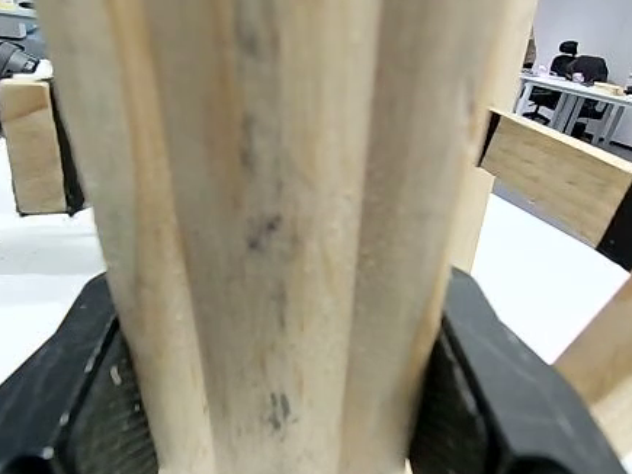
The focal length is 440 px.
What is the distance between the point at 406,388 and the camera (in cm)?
6.6

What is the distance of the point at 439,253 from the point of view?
6.1cm

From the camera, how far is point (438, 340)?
0.062 meters

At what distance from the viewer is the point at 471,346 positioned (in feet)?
0.199

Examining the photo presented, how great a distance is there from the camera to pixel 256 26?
0.071 metres

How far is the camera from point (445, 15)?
0.231 feet

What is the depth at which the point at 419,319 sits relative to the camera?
6.1cm

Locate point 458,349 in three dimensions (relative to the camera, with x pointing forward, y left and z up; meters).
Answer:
(0.060, -0.019, -0.015)

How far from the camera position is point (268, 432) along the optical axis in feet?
0.237

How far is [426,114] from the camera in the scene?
0.196 ft
